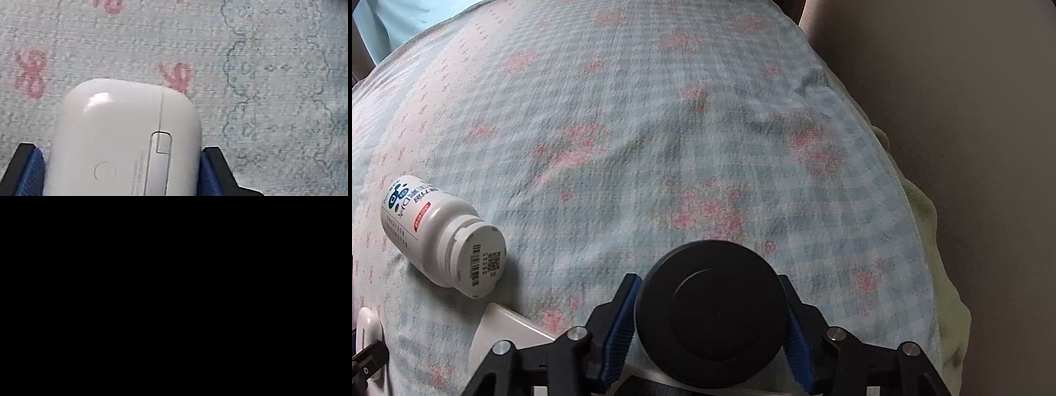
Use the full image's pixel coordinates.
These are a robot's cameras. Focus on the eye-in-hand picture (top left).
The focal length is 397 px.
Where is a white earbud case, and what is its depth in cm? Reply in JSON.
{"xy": [121, 180], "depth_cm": 10.6}
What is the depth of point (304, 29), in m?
0.14
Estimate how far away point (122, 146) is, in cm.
10.8
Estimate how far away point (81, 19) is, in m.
0.13
